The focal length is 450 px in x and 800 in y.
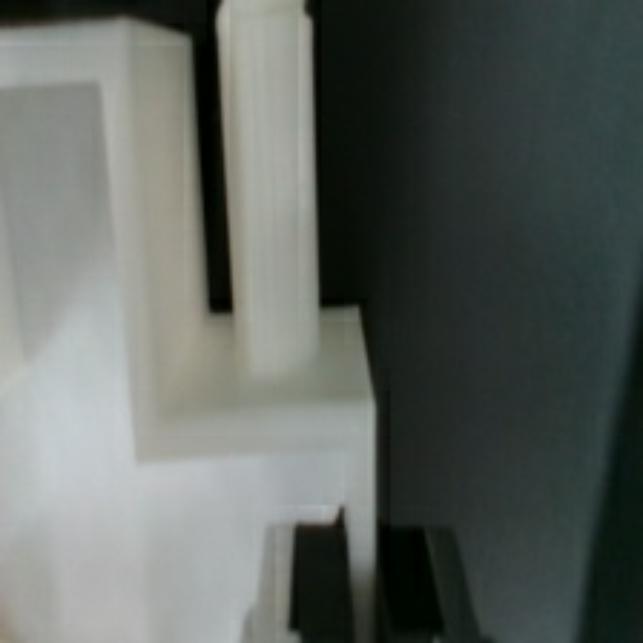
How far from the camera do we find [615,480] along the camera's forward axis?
10.9 cm

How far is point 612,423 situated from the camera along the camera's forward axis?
0.11m
